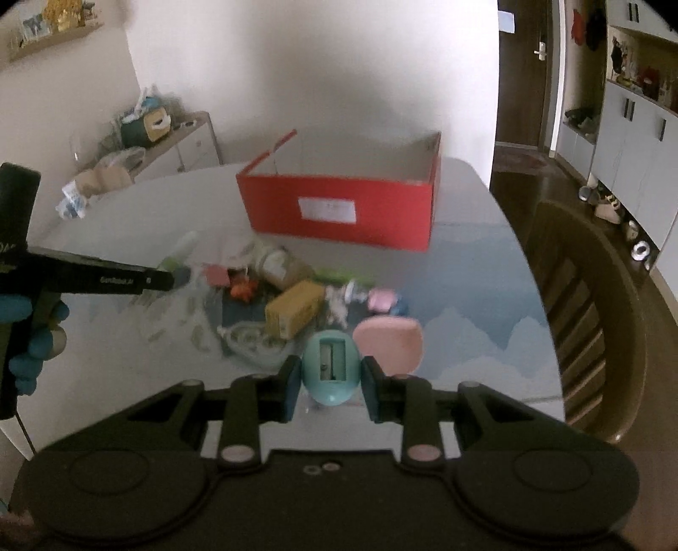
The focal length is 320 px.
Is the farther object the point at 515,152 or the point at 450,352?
the point at 515,152

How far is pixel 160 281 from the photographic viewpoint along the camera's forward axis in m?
0.21

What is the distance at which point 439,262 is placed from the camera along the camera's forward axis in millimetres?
390

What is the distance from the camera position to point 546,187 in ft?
6.13

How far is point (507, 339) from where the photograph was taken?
0.29 meters

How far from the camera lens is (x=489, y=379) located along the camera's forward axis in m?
0.27

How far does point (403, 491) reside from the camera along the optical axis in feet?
0.16

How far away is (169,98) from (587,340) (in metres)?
1.69

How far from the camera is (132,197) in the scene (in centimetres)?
72.0

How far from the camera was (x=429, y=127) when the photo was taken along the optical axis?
1144mm

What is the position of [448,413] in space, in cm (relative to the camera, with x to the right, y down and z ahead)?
(3.9, 4.2, 9.6)

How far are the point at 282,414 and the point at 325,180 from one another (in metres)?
0.32

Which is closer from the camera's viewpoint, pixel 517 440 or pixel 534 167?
pixel 517 440

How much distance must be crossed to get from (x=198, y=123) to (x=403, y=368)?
4.391 ft

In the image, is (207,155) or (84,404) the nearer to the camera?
(84,404)

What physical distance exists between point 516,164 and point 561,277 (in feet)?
7.29

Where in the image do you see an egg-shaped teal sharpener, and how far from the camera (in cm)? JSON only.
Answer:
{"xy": [331, 373], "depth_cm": 13.6}

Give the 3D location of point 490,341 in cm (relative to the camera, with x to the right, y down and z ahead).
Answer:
(16.3, 5.5, 29.6)
